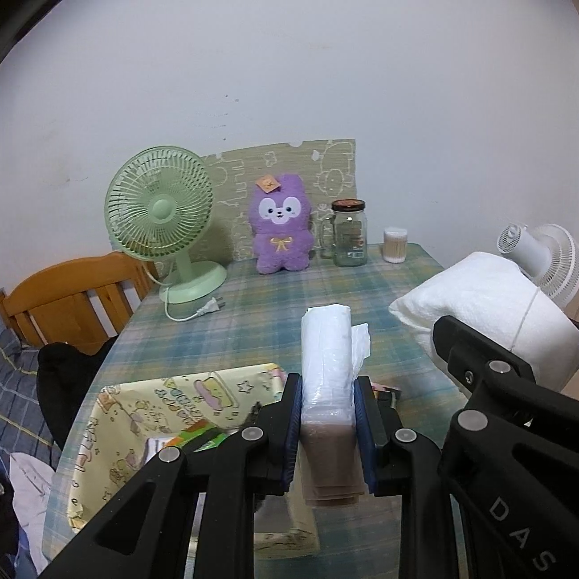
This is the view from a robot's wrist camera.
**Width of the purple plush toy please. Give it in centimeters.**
12.8 cm

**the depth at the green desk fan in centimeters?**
39.5 cm

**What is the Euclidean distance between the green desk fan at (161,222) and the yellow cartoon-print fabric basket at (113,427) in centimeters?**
34.3 cm

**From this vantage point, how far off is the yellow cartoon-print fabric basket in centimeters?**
19.7 cm

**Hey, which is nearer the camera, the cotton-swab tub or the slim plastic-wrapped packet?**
the slim plastic-wrapped packet

